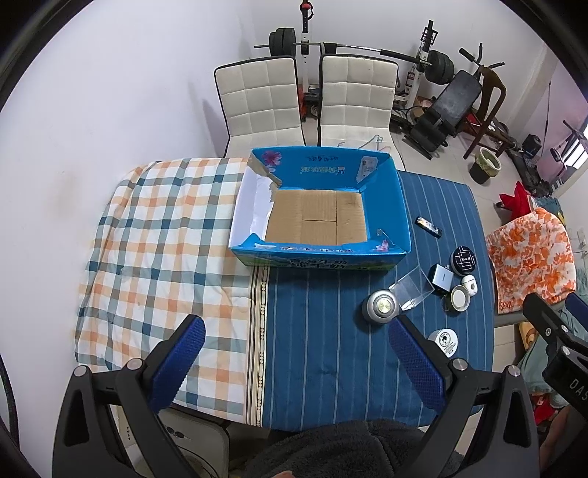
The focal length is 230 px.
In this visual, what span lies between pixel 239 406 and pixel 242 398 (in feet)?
0.06

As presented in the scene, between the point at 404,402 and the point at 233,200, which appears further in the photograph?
the point at 233,200

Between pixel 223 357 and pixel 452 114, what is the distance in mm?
2025

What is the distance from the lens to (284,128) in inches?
41.74

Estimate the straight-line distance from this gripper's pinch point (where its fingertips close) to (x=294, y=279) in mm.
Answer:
336

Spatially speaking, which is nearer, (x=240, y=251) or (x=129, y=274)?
(x=240, y=251)

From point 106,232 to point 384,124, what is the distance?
1322mm

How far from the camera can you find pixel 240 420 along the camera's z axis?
35.5 cm

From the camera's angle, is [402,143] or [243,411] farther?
[402,143]

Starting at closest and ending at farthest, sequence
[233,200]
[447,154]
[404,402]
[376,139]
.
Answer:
[404,402] → [233,200] → [376,139] → [447,154]

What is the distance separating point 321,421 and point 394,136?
194.4cm

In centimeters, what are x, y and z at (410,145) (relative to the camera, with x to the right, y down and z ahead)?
(95.2, -86.0, 155.2)

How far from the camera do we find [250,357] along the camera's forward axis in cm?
40.9

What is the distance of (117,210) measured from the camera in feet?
1.69

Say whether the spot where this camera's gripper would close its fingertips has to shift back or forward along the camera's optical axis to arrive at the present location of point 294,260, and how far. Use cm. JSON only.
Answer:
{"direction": "forward", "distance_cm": 28.6}

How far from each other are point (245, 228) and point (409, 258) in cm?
37.1

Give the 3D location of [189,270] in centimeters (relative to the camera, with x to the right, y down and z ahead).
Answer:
(-24.9, 5.1, 48.2)

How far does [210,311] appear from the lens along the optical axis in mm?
446

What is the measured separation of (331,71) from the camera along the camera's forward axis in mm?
793

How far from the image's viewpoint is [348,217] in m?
0.51

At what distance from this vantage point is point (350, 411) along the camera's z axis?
1.167 feet

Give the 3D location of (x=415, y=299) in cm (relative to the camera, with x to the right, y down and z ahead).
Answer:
(26.0, 11.1, 43.4)

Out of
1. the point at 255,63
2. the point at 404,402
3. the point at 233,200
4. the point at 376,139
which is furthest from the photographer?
the point at 376,139

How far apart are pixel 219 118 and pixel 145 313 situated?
4.000ft

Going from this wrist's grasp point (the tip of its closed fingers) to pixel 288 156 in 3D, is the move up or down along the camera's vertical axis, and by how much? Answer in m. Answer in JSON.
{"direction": "up", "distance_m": 0.243}

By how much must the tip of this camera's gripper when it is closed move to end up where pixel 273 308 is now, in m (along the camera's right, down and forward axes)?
(-0.044, 0.086, 0.315)

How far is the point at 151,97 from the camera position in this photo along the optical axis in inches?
22.83
